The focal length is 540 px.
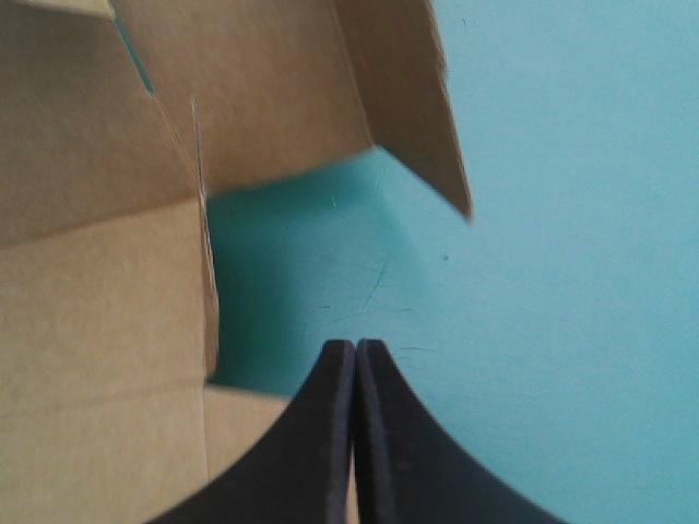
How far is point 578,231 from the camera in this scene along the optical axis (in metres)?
0.304

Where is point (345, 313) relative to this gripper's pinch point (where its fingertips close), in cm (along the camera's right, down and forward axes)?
(-0.3, 1.1, 17.9)

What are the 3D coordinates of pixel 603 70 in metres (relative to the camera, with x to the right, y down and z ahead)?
(0.160, -0.104, 0.341)

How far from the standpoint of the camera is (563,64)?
1.131 ft

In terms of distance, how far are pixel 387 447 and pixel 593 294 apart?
0.811 ft

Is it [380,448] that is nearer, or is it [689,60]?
[380,448]

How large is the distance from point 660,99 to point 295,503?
350mm

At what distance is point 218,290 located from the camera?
31.3 cm

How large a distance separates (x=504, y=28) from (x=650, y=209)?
0.489ft

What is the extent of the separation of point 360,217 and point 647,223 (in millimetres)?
159

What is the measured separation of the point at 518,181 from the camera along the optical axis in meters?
0.319

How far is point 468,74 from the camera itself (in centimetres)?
34.9

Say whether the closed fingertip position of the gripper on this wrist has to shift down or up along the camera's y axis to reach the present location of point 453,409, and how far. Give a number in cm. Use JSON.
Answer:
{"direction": "down", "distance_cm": 5.6}

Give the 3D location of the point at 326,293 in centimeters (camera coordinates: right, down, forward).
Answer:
(-1.3, 3.2, 30.7)

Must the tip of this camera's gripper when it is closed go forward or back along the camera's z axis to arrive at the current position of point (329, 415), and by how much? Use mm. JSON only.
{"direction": "back", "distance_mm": 36}

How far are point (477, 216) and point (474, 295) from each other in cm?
4.7

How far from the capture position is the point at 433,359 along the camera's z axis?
11.29 inches

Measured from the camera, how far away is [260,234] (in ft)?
1.063

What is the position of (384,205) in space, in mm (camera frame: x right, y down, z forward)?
(22, -18, 322)

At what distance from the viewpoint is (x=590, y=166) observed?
31.8 cm

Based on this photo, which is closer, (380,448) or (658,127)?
(380,448)

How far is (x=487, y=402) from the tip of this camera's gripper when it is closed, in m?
0.177

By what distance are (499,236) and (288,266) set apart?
12.2cm

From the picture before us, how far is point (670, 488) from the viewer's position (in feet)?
0.832
